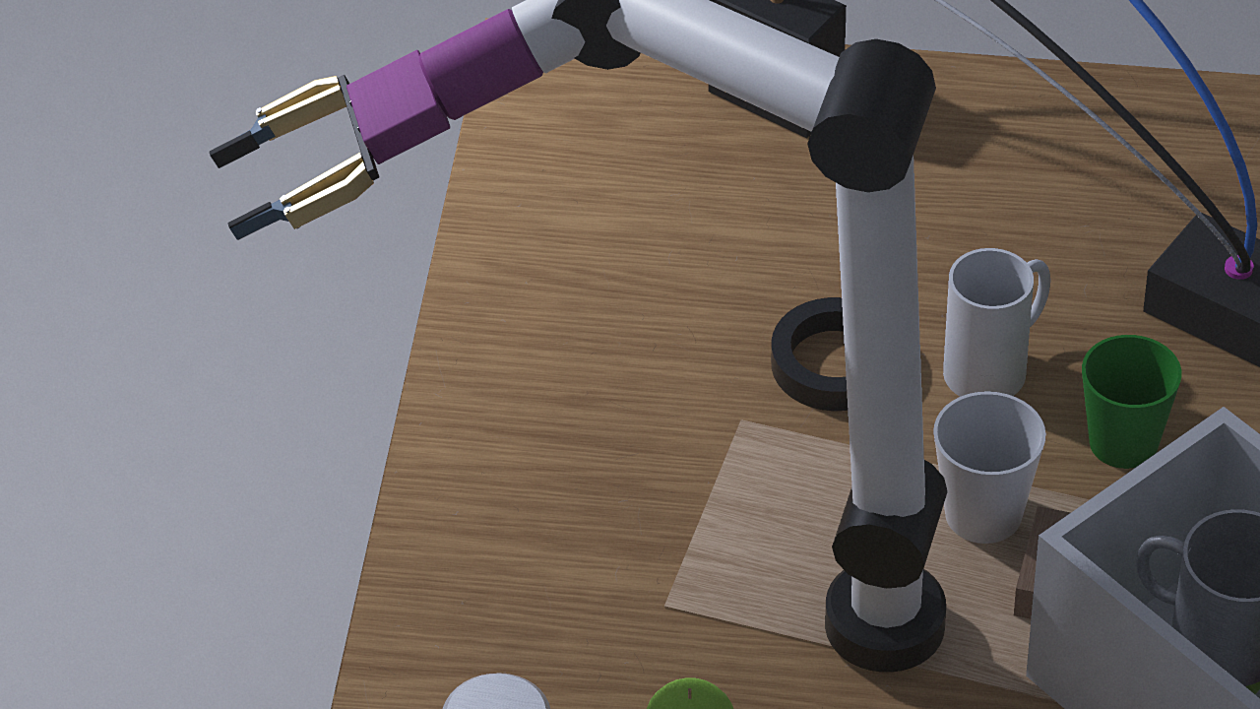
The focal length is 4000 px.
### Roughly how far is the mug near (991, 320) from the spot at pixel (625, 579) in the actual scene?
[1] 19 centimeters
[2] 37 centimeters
[2]

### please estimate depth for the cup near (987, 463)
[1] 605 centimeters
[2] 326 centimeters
[2]

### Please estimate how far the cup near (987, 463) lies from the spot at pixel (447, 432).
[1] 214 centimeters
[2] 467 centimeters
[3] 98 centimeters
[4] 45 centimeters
[4]

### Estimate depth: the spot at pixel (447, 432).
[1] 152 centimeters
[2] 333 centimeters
[2]

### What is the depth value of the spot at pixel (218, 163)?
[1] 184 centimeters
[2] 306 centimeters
[2]

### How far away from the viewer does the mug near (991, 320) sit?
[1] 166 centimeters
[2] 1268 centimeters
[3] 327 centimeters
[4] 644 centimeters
[3]

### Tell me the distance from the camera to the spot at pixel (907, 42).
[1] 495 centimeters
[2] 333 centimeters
[1]

